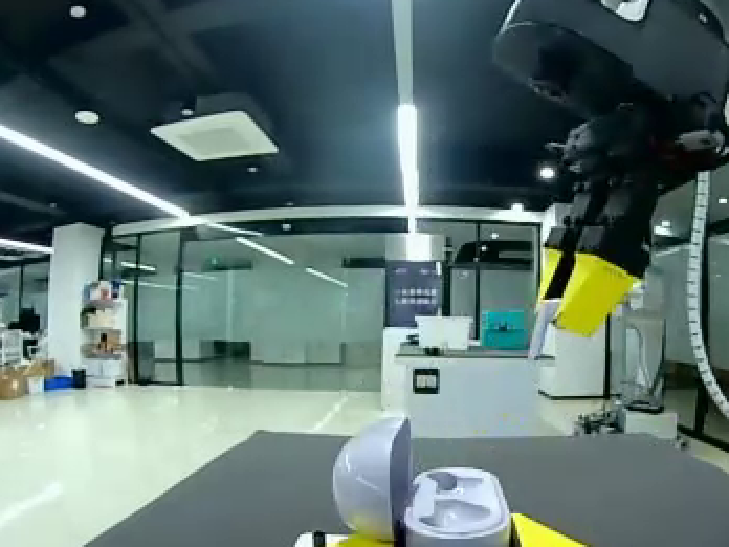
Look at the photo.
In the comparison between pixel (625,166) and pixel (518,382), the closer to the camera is pixel (625,166).
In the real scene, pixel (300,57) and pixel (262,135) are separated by 0.91 metres, point to point.
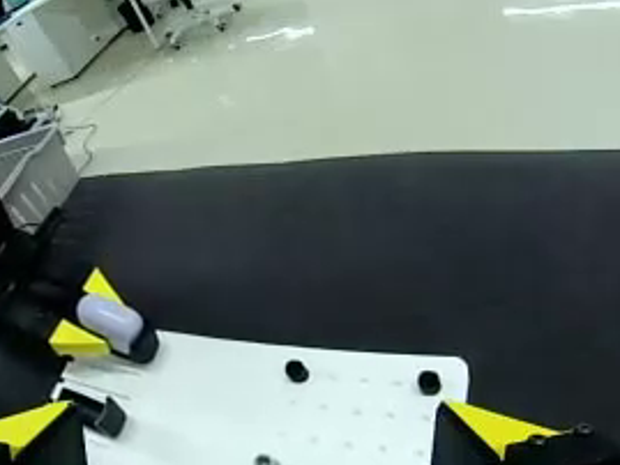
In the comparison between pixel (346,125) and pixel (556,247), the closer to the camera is pixel (556,247).
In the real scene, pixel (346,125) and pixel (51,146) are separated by 1.39 metres, point to point.
